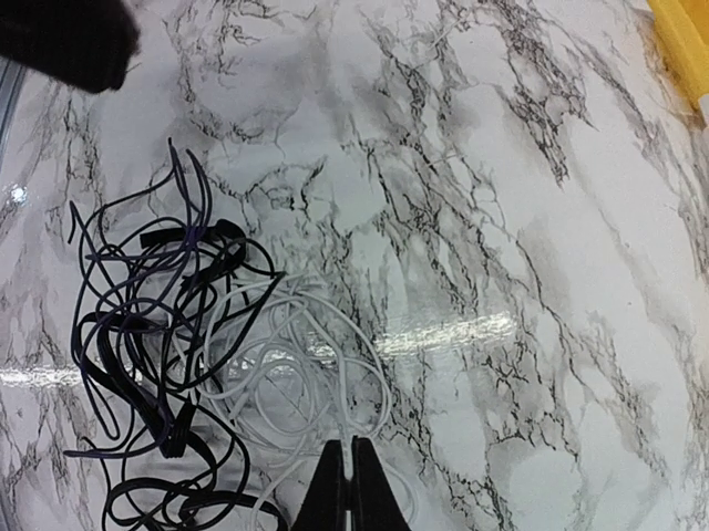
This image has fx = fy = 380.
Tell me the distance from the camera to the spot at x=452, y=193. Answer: around 190 mm
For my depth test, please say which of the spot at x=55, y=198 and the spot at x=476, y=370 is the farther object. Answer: the spot at x=55, y=198
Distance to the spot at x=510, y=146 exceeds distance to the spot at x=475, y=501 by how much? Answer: around 40 mm
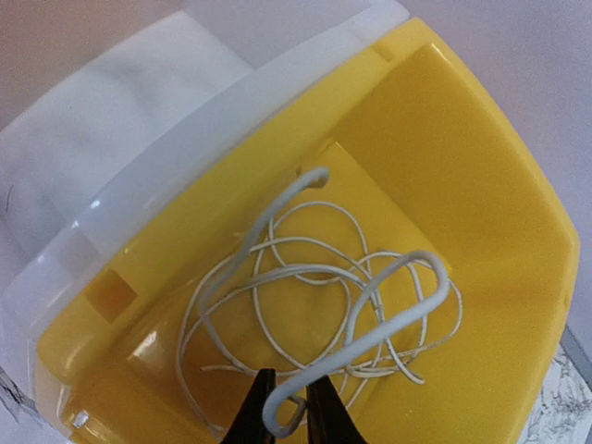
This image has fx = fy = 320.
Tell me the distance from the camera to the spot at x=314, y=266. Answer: around 132 mm
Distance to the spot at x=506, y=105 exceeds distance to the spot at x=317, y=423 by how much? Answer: around 67 mm
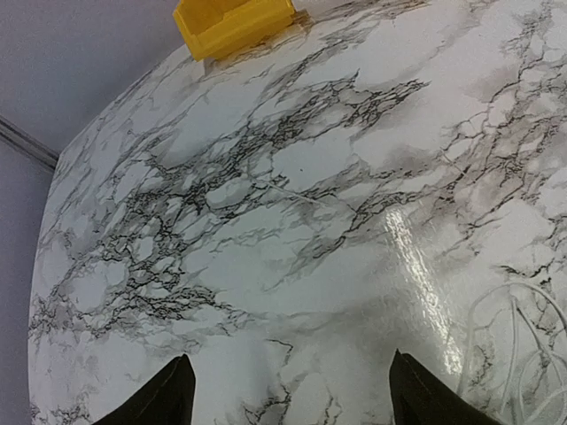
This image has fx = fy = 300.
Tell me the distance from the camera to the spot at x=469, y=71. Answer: around 170 mm
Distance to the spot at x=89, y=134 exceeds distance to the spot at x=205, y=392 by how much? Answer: around 263 mm
